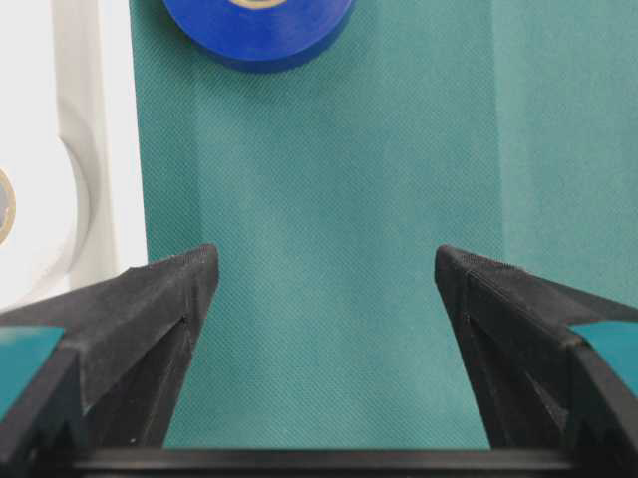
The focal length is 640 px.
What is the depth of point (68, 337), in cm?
9.7
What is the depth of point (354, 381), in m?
0.242
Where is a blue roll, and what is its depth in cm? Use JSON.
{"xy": [251, 35], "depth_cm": 22.6}
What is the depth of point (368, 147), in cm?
24.4
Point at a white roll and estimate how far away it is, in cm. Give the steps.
Position in the image: (47, 196)
Opposite edges: (44, 138), (44, 292)
Size in pixels = 292 - 138 = 154 px
Real size ≈ 5.7 cm
Distance from the camera = focal length * real size / size in pixels = 640 * 5.7 / 154 = 23.7 cm
